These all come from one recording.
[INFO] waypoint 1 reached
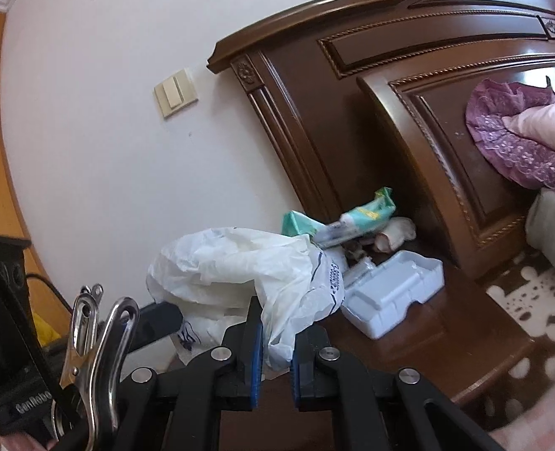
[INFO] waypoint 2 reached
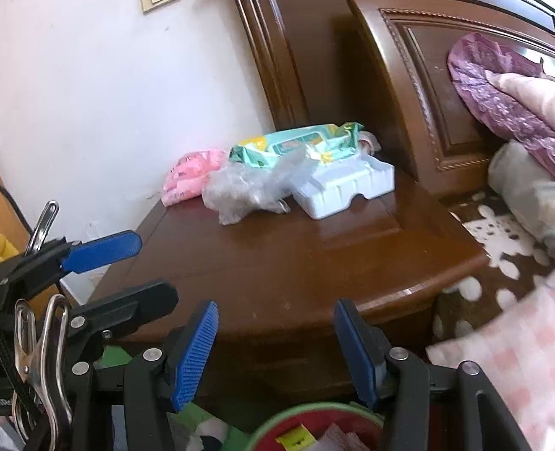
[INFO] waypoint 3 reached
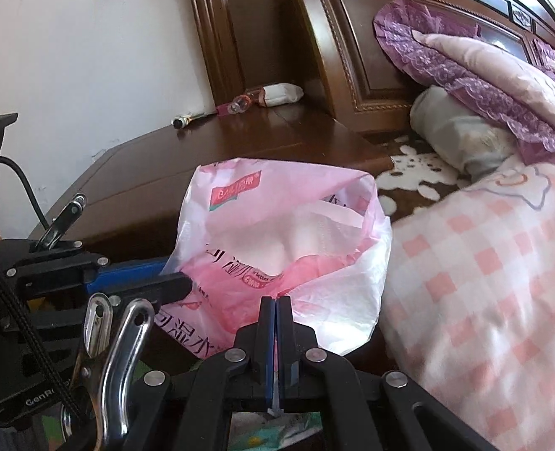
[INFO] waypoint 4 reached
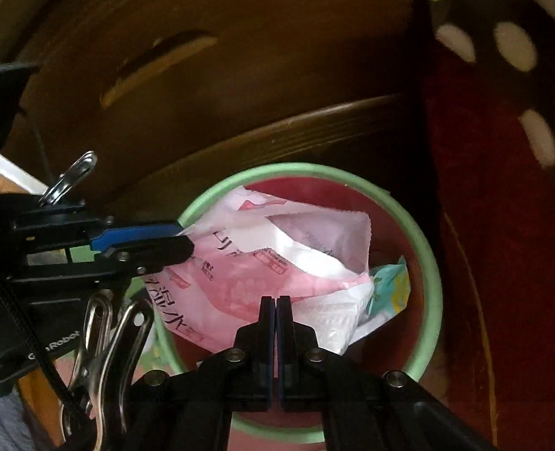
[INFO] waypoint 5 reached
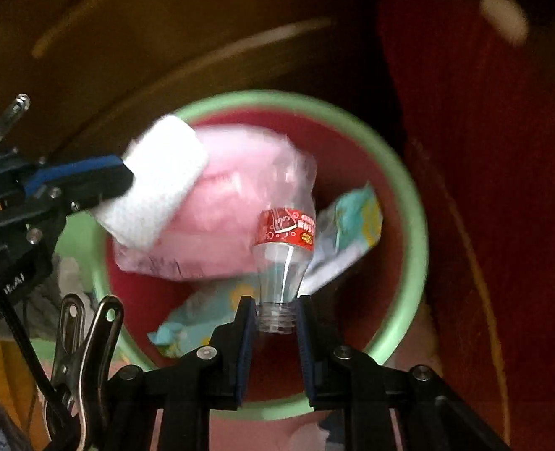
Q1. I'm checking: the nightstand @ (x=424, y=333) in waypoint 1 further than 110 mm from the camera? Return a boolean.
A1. true

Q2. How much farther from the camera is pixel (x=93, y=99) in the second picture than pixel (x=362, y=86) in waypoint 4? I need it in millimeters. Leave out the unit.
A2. 254

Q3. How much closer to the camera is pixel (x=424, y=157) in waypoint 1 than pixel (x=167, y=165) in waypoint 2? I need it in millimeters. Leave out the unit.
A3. 220

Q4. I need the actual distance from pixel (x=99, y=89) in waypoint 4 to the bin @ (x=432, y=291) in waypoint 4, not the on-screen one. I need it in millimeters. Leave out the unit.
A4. 271

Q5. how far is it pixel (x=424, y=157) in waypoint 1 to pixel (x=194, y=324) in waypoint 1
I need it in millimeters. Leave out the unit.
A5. 338

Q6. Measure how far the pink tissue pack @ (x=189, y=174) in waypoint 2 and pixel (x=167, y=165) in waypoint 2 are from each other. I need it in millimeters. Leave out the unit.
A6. 122

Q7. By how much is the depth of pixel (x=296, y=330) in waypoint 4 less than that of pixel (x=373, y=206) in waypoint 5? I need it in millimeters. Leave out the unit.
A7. 68

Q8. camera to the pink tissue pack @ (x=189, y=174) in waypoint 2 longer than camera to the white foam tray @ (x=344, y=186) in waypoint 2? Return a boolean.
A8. true

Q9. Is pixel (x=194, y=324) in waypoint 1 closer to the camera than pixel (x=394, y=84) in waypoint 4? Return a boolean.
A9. true

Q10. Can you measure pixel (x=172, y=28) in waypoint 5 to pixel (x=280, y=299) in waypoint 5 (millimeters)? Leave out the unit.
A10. 187

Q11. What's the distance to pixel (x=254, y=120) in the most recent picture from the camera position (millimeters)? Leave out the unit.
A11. 191

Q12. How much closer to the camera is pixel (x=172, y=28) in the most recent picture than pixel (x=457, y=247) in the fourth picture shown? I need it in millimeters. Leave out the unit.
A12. 57

